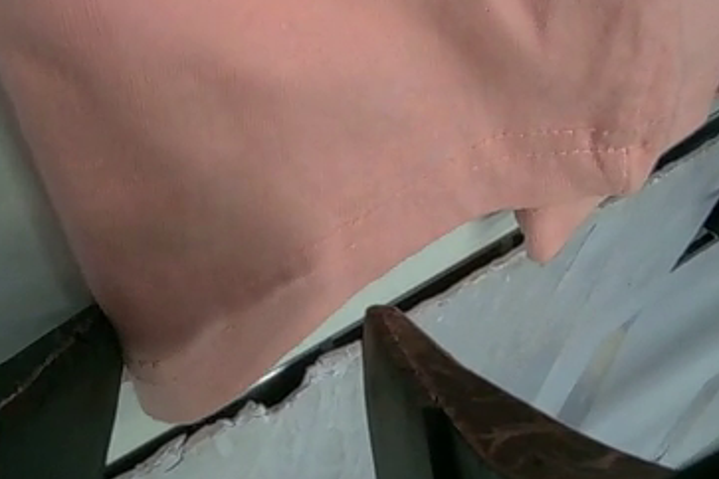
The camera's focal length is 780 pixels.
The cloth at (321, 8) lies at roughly 4.9 inches from the camera.
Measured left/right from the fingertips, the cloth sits 0.6 inches right.
